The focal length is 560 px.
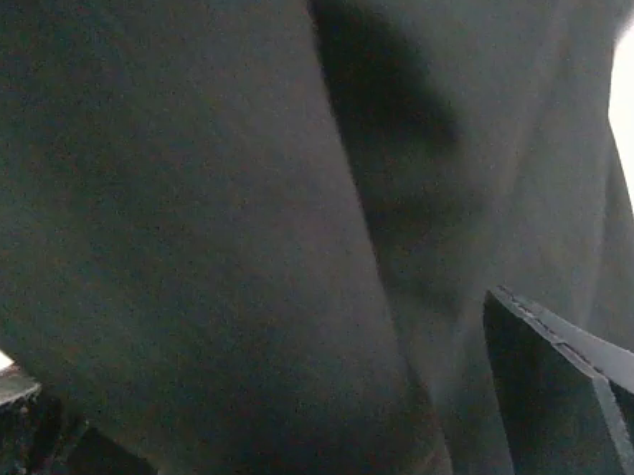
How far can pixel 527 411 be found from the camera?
11.6cm

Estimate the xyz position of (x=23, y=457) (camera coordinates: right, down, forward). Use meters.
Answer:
(-0.039, 0.029, 0.077)

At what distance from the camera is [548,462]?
0.343ft

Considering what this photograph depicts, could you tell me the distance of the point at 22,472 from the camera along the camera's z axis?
0.077 metres

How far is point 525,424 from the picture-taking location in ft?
0.386

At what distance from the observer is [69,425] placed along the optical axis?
90 mm

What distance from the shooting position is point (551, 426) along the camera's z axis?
10.3 centimetres

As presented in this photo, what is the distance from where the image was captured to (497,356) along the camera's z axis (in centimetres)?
13.7

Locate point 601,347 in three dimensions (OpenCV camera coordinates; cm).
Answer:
(5.2, 2.0, 10.0)

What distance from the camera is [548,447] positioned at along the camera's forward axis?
105mm

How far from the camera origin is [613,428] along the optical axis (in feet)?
0.261
